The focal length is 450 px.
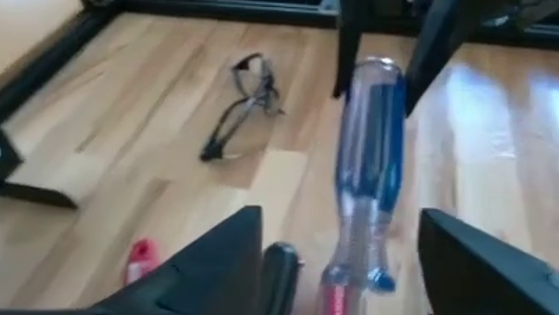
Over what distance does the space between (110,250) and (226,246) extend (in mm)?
290

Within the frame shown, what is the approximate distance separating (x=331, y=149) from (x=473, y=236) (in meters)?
0.33

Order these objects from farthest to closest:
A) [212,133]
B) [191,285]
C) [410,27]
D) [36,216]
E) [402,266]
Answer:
1. [410,27]
2. [212,133]
3. [36,216]
4. [402,266]
5. [191,285]

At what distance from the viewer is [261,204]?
36.9 cm

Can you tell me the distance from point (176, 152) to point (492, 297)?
1.214 feet

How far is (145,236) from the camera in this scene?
0.35 metres

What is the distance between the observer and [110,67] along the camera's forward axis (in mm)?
528

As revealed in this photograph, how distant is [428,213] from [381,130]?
0.08 metres

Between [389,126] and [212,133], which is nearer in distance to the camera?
[389,126]

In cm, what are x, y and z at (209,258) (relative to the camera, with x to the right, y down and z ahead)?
(-1.2, 1.7, 7.8)

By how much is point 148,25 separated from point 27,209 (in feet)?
1.03

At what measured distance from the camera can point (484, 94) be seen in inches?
18.08

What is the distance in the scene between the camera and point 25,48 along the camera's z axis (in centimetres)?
56.2

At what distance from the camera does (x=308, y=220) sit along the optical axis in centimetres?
35.4

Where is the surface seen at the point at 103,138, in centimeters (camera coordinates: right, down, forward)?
(-16.9, -1.8, 43.7)

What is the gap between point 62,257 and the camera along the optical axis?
13.41 inches

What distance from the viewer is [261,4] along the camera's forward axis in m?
0.59

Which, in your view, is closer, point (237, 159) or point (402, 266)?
point (402, 266)

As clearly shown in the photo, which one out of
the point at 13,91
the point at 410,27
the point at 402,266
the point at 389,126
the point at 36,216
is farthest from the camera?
the point at 410,27

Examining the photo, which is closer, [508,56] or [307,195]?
[307,195]

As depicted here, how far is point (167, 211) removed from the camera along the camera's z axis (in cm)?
36.8

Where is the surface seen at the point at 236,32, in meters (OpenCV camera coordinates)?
(-0.055, -0.159, 0.572)
